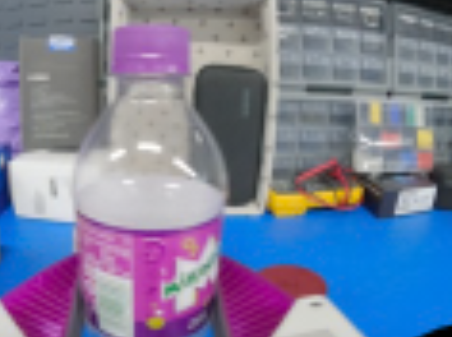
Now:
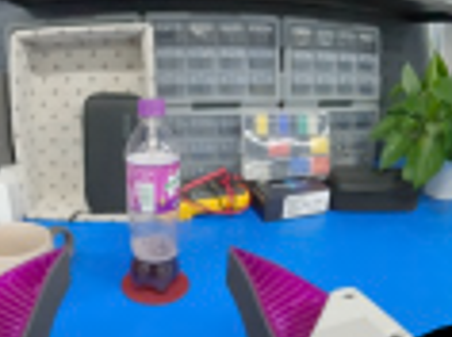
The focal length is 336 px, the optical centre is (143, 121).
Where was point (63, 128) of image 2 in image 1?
[168, 104]
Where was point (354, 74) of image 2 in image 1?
[450, 68]
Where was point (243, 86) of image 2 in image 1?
[355, 71]
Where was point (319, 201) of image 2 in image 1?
[427, 197]
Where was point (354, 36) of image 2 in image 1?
[450, 28]
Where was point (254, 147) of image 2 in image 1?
[368, 137]
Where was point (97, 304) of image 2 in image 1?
hidden
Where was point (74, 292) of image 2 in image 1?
hidden
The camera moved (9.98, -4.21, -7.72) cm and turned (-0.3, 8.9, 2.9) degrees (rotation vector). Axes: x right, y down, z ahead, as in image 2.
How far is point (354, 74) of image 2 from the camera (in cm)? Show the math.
In image 1: (450, 68)
Lens distortion: too large to triangulate
Depth ~ 64.5 cm
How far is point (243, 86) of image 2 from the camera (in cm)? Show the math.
In image 1: (355, 71)
Lens distortion: too large to triangulate
Depth ~ 65.7 cm
